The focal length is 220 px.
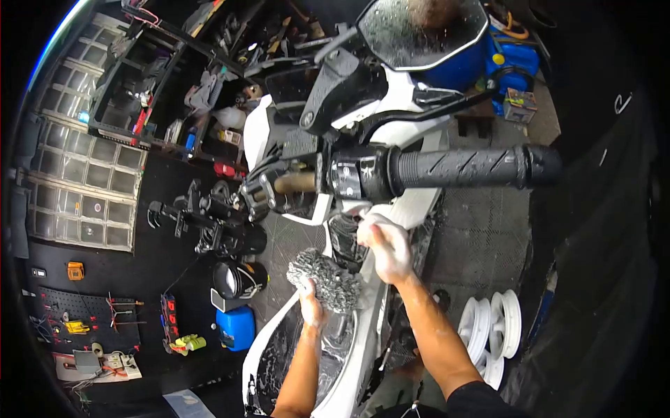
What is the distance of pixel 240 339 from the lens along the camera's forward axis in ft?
5.352

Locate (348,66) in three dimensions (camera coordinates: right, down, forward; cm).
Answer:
(1.0, -11.7, 14.8)

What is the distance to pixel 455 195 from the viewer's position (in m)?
1.122

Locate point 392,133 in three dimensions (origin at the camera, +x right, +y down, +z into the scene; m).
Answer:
(0.084, -0.112, 0.297)

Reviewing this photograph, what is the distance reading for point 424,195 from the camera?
0.559 metres

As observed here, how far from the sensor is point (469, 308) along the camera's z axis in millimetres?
928

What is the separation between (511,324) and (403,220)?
2.553ft

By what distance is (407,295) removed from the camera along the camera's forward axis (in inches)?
12.93

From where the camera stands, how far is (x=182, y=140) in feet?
3.922

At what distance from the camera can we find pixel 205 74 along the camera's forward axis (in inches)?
43.40

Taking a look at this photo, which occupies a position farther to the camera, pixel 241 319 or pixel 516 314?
pixel 241 319

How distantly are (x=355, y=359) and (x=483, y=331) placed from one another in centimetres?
62.3

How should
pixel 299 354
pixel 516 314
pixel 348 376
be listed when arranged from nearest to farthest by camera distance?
pixel 299 354 → pixel 348 376 → pixel 516 314

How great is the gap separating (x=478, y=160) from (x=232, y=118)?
1.773 metres

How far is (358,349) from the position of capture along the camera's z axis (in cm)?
60.7

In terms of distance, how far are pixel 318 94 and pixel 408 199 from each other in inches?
18.31

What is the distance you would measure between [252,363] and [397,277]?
776 millimetres

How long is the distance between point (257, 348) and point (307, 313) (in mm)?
460

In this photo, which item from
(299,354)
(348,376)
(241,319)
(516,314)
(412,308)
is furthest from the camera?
(241,319)

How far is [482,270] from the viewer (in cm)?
102.5

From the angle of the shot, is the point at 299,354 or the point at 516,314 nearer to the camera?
the point at 299,354

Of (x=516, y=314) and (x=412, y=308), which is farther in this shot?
(x=516, y=314)

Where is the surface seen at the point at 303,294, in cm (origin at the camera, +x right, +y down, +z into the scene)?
(-7.8, 20.6, 48.7)
